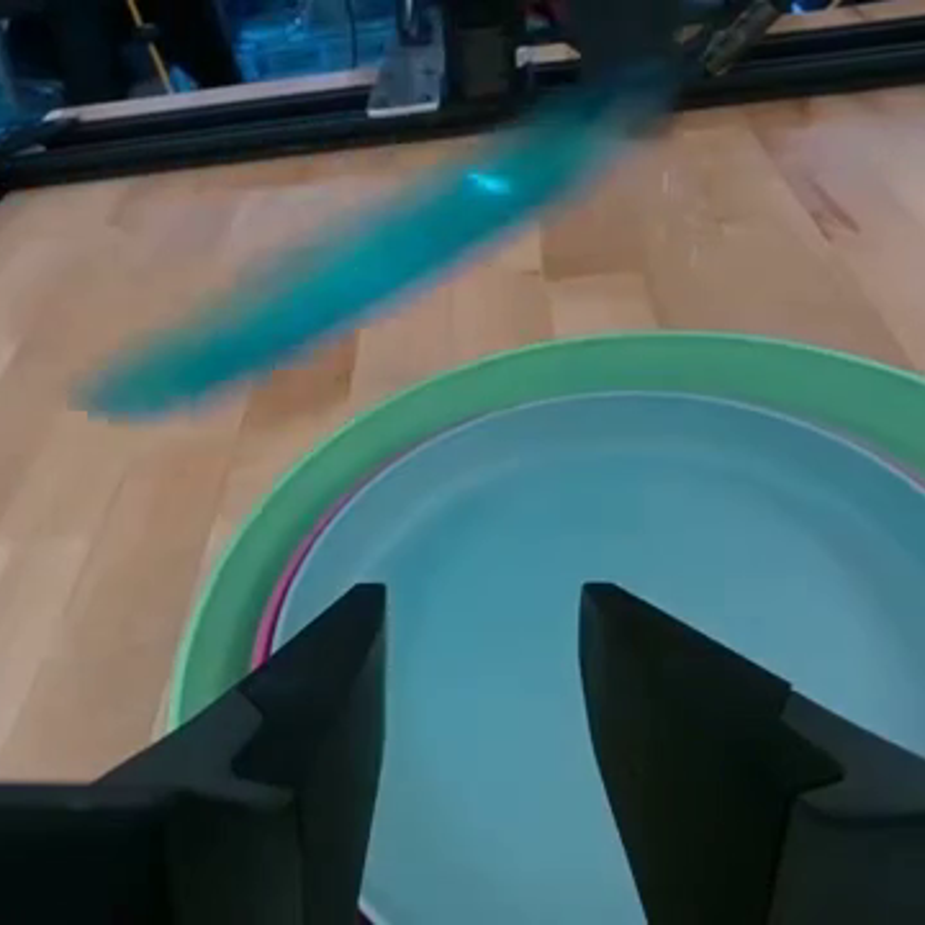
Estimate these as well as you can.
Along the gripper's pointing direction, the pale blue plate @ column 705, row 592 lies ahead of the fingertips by 0.124 m.
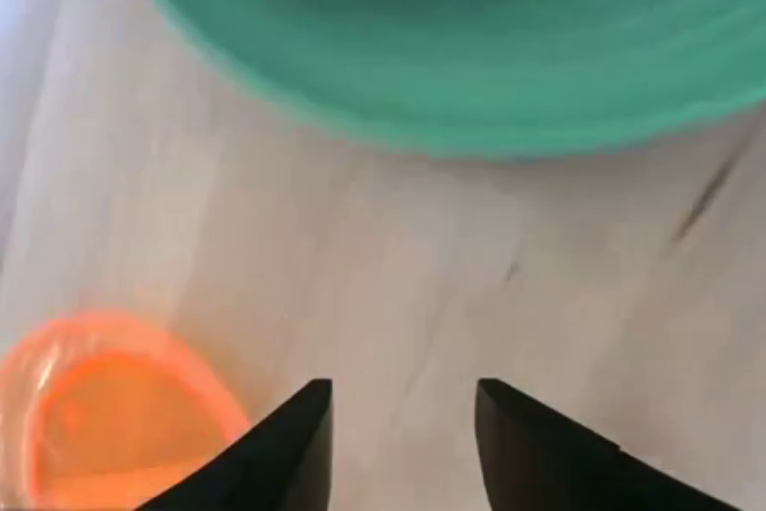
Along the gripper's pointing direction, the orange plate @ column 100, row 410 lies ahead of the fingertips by 0.111 m.
